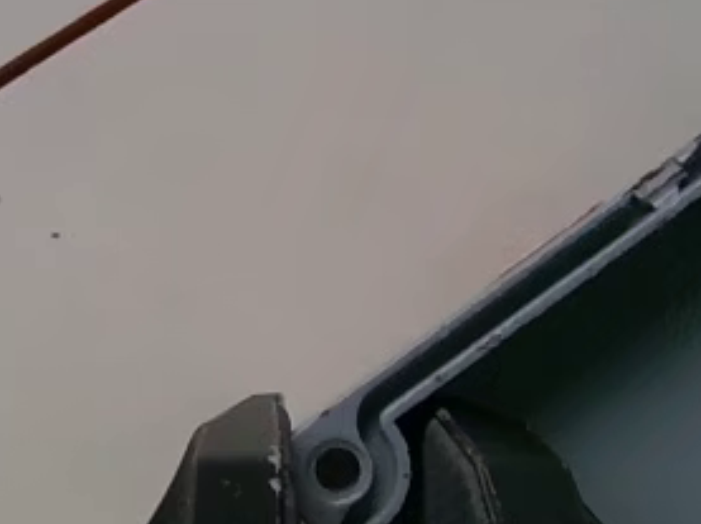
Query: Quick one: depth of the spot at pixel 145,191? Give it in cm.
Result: about 11.9 cm
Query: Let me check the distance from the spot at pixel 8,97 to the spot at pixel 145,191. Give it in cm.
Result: about 2.1 cm
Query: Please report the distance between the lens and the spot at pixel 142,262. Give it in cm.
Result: about 11.6 cm
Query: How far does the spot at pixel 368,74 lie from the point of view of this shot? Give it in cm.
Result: about 12.2 cm
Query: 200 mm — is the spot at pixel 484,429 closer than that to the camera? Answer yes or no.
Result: yes
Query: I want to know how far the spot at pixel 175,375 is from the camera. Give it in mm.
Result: about 112 mm
